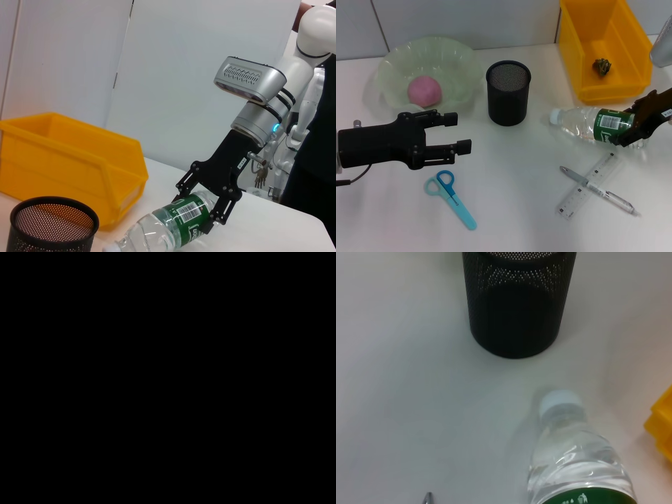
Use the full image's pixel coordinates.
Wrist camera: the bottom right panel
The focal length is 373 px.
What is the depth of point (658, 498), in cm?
25.6
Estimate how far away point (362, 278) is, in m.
0.350
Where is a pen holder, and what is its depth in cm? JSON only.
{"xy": [518, 301], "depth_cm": 25.5}
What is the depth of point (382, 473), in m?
0.262
